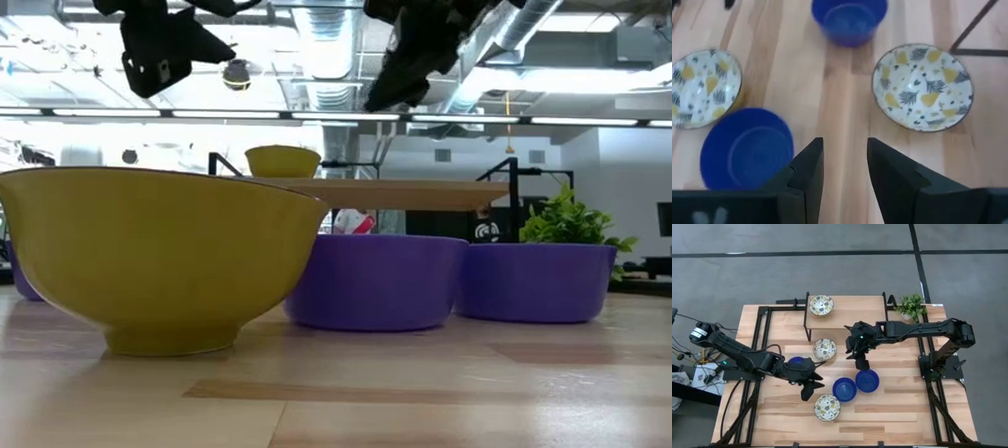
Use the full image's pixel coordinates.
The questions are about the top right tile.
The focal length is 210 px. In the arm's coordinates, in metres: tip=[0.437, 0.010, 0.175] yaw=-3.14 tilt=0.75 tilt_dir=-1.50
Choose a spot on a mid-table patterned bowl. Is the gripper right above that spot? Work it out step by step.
Mid-table patterned bowl: pixel (923, 86)
Going straight down, the gripper lands at: (842, 174)
Gap right in the image: about 0.117 m
Gap up in the image: about 0.119 m
Image right, in the arm's axes = (cos(yaw), sin(yaw)) = (cos(-3.14), sin(-3.14)) = (-1.000, -0.002)
Image up, in the arm's axes = (-sin(yaw), cos(yaw)) = (0.002, -1.000)
Move = gap right * image right + gap up * image up = 0.117 * (-1.000, -0.002) + 0.119 * (0.002, -1.000) = (-0.117, -0.119) m
Target = tip + move = (0.437, 0.010) + (-0.117, -0.119) = (0.320, -0.109) m
Distance to move = sqrt((-0.117)^2 + (-0.119)^2) = 0.167 m
Lined up (within 0.02 m)? 0.167 >= 0.02, so no
